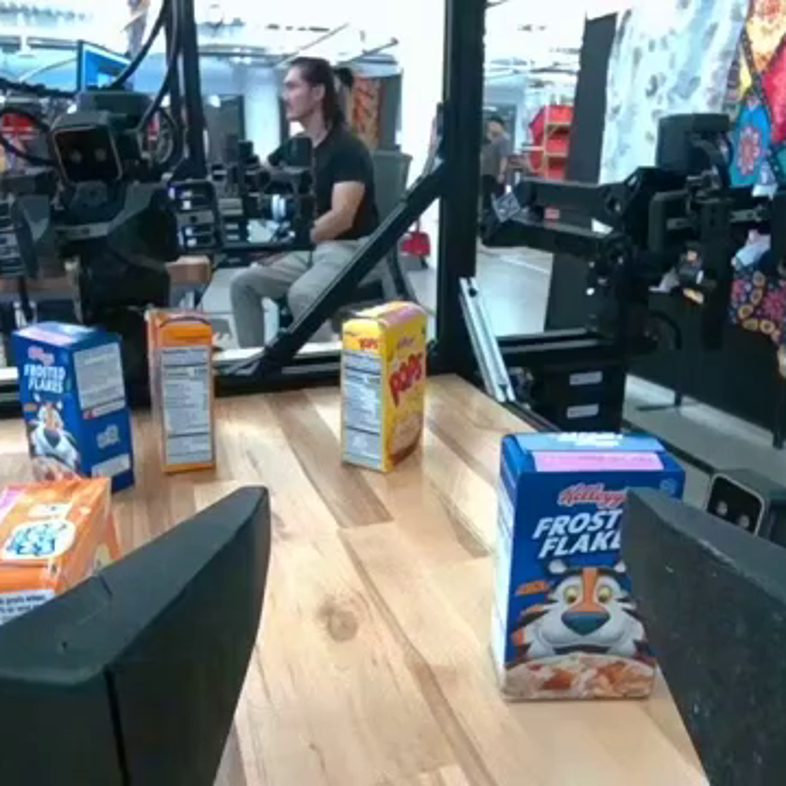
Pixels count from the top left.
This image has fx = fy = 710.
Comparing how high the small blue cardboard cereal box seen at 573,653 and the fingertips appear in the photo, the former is lower.
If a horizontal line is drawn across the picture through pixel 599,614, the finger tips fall above it.
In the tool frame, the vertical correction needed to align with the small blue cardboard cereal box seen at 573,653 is 17.0 cm down.
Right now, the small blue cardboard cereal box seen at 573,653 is 25.5 cm from the gripper tips.
